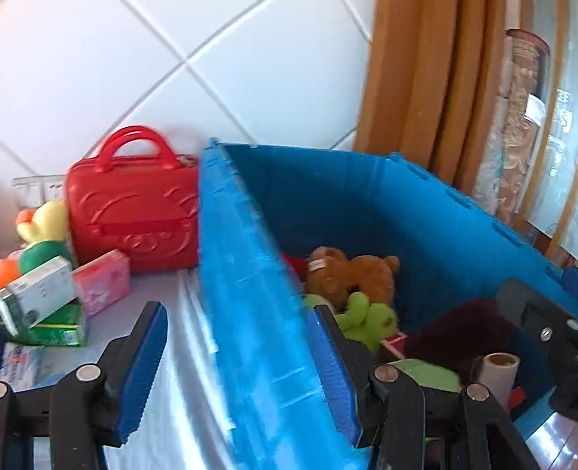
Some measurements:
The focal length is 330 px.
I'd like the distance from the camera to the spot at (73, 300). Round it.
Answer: 45 centimetres
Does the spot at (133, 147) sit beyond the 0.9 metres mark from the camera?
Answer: No
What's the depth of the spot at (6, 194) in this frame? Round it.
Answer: 54 centimetres
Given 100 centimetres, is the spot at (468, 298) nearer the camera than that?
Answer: Yes
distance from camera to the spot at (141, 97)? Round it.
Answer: 59 centimetres
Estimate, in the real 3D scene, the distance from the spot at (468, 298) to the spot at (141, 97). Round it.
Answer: 72 centimetres
